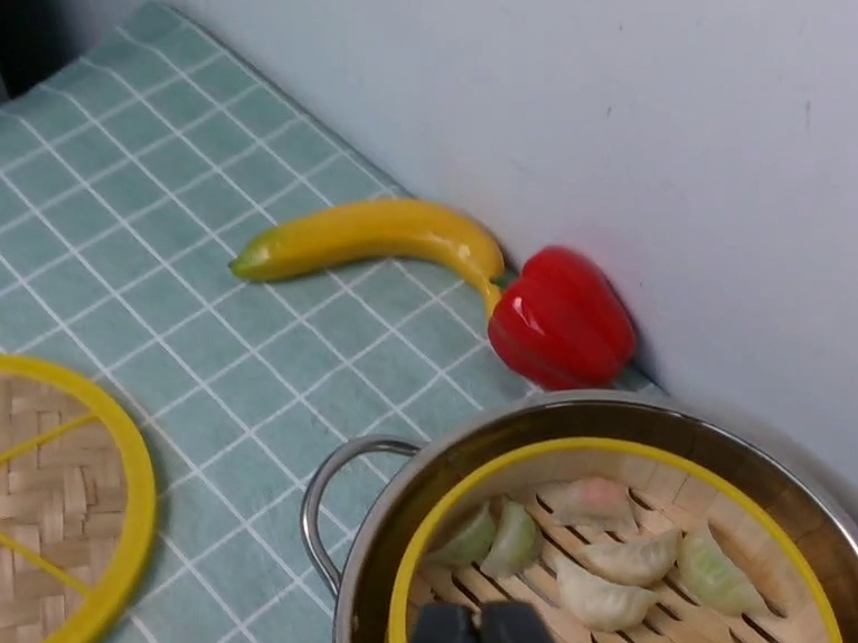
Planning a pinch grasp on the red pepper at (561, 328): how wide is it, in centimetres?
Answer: That'd be about 8.3 cm.
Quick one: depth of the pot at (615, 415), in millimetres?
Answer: Roughly 539 mm from the viewpoint.
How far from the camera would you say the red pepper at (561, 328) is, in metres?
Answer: 0.584 m, roughly.
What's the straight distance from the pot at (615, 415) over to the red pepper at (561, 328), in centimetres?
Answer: roughly 7.2 cm
